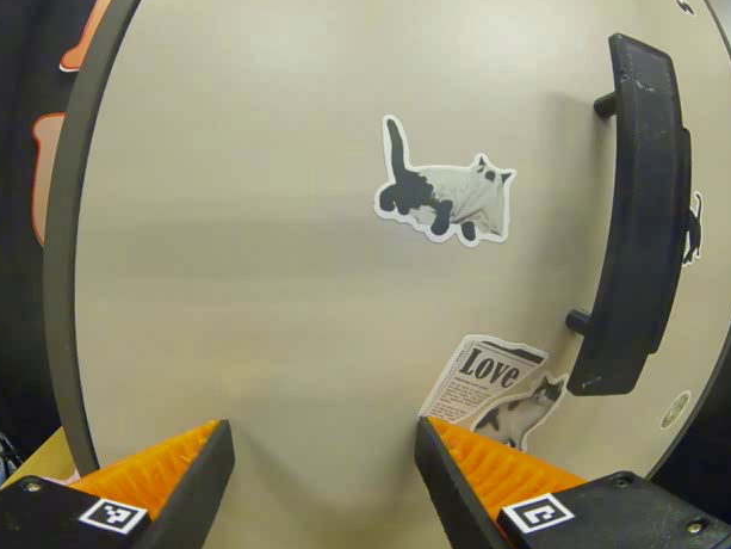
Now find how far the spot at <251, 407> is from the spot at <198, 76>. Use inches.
I get 6 in.
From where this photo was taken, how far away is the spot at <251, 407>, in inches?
Approximately 6 in.
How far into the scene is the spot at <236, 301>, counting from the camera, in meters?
Somewhere near 0.14 m.
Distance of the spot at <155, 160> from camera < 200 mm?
Yes.
